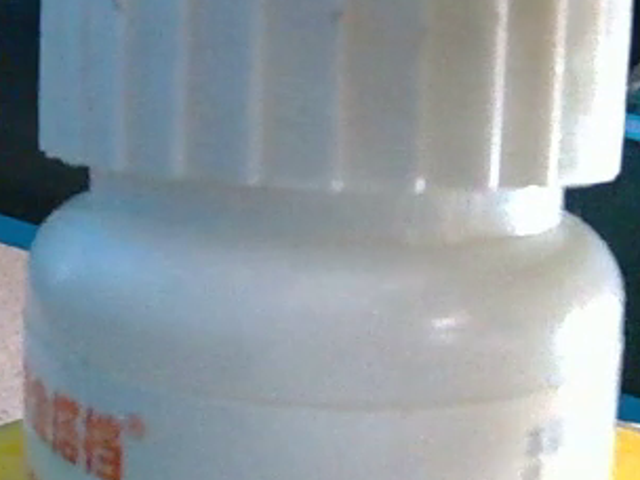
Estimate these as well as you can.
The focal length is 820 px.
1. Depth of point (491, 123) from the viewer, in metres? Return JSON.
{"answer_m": 0.042}
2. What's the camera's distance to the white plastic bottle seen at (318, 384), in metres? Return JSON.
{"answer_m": 0.040}
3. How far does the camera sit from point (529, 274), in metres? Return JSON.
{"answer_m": 0.045}
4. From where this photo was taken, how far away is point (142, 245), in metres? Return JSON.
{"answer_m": 0.044}
